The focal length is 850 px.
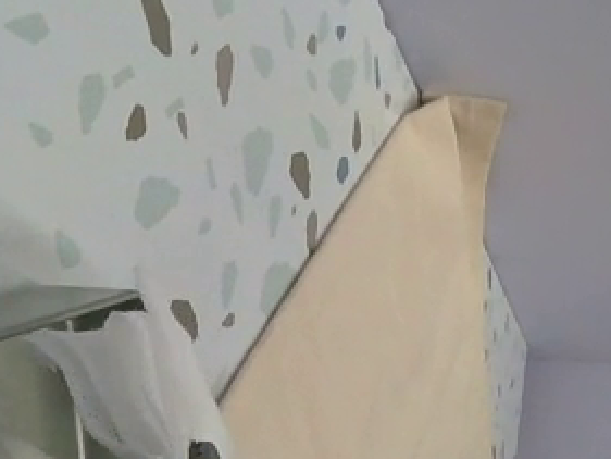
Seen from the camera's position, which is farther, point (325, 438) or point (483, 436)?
point (483, 436)

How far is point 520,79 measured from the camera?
49.1 centimetres

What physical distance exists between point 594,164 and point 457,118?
4.12 inches

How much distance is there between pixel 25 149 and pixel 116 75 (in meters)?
0.044

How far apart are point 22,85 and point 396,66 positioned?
0.980 ft

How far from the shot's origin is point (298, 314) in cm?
34.1

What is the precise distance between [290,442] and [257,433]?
0.102 feet

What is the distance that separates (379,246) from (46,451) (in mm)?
255

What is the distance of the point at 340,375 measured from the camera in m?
0.385

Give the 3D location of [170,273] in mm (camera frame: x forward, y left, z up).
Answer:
(259, 42, -14)

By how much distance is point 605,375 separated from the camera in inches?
35.59

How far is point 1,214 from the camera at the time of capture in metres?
0.191

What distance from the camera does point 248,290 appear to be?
1.010ft

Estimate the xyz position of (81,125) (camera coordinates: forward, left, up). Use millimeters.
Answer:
(219, 58, 27)

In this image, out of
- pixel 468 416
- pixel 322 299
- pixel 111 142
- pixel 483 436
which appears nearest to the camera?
pixel 111 142

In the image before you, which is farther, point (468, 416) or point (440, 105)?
point (468, 416)

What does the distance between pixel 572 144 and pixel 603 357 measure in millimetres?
428

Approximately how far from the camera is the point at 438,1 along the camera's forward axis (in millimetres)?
440

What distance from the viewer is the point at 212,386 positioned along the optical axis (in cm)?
28.2

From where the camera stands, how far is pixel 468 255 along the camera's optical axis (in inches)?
23.20

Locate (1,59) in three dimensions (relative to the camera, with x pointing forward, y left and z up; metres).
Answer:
(0.192, 0.070, 0.039)

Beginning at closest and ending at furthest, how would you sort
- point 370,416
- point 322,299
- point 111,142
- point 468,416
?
point 111,142 → point 322,299 → point 370,416 → point 468,416

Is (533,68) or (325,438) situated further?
(533,68)
